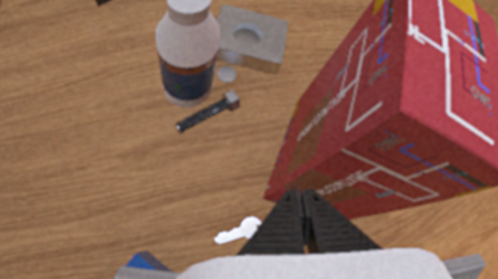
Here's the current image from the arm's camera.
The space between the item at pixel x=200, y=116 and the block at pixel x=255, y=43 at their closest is 3.8 cm.
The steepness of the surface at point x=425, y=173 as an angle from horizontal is 90 degrees.
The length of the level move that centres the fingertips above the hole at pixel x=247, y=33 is 19.2 cm.
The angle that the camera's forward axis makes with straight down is 22 degrees.
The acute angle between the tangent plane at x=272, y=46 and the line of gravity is 90 degrees.
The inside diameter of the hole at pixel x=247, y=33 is 3.2 cm.
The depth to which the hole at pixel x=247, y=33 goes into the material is 0.9 cm.
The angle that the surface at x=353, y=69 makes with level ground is 90 degrees.
